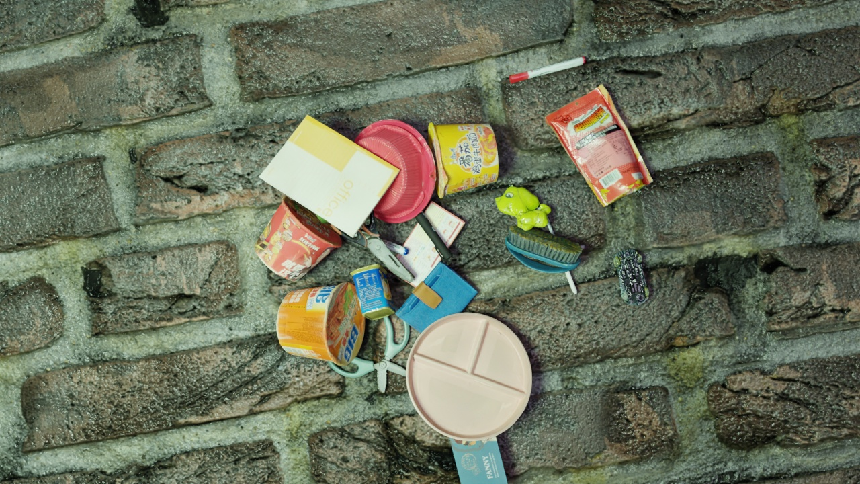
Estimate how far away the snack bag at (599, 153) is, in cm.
114.8
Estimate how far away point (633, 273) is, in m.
1.138
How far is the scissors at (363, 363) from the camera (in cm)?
118.8
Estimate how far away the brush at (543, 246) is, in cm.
114.8
